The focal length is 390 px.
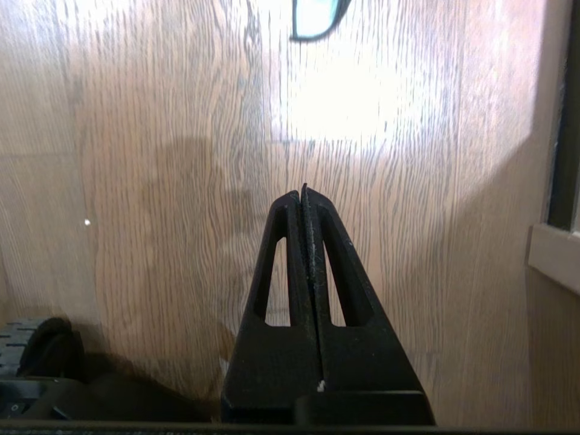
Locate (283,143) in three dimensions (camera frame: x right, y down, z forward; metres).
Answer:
(-0.012, -0.101, 0.526)

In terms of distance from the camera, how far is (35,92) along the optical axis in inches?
19.25

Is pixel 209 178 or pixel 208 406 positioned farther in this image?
pixel 208 406

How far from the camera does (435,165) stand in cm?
55.1

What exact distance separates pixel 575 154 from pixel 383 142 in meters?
0.239

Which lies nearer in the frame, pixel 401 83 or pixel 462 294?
pixel 401 83

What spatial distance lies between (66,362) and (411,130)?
1.852 ft

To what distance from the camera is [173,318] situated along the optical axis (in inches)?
22.23

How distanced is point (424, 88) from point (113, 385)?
576mm

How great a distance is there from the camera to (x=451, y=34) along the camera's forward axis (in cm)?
51.7

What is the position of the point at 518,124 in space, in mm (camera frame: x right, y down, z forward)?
(312, -128, 546)

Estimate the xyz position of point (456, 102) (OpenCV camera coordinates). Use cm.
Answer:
(22.3, -15.6, 53.6)

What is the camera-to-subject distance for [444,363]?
0.611 meters

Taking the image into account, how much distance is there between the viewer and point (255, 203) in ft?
1.767

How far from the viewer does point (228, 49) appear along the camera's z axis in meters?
0.496

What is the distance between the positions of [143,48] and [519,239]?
0.586 meters

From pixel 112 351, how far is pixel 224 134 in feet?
1.208

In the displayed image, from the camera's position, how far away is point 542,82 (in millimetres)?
534

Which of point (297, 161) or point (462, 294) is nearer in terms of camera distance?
point (297, 161)

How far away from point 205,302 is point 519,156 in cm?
49.3

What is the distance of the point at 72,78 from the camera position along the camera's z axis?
19.24 inches
